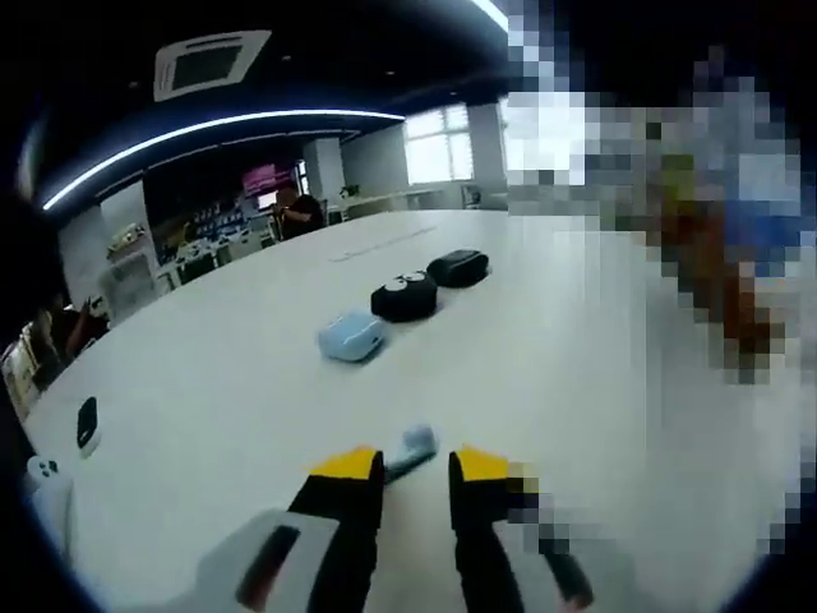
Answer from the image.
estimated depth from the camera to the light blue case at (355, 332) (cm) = 20.3
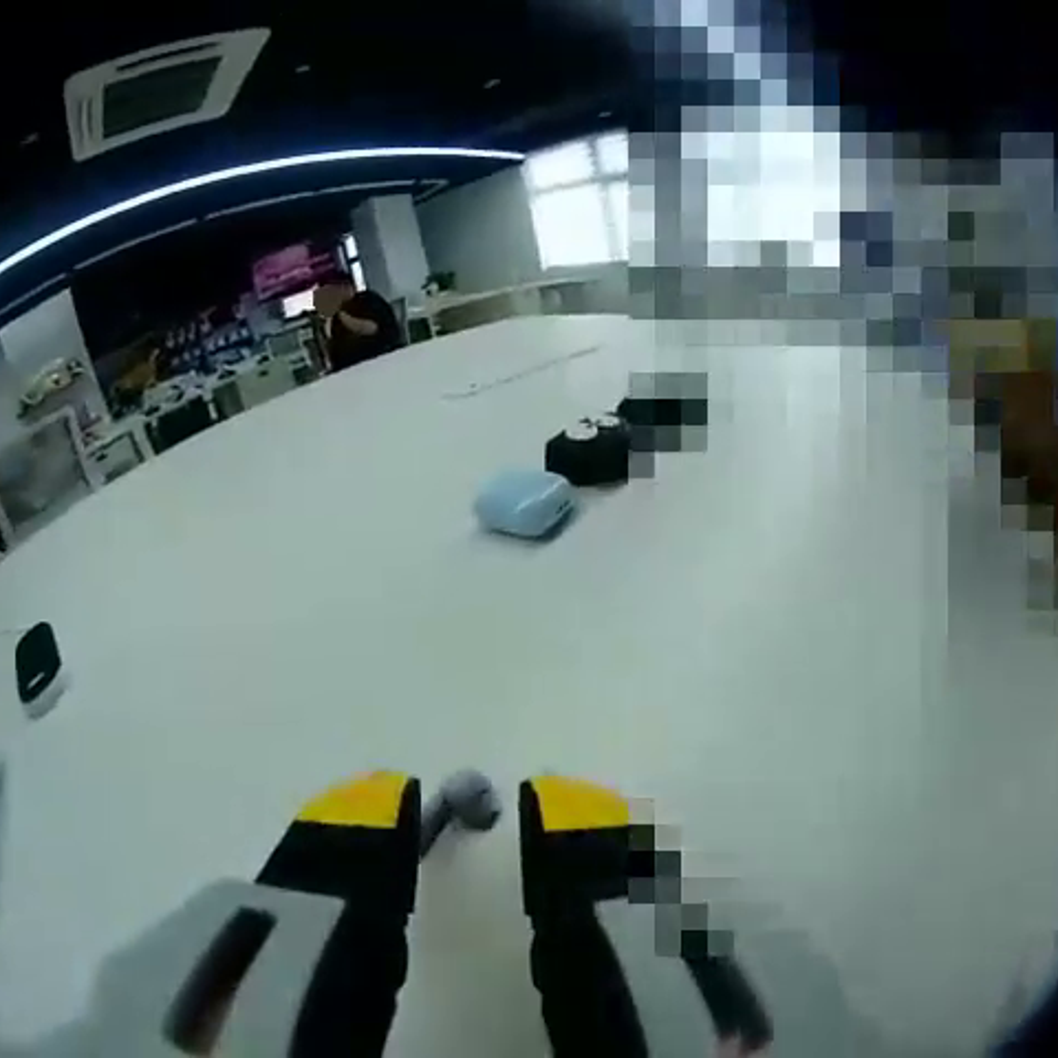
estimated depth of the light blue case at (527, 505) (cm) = 24.0
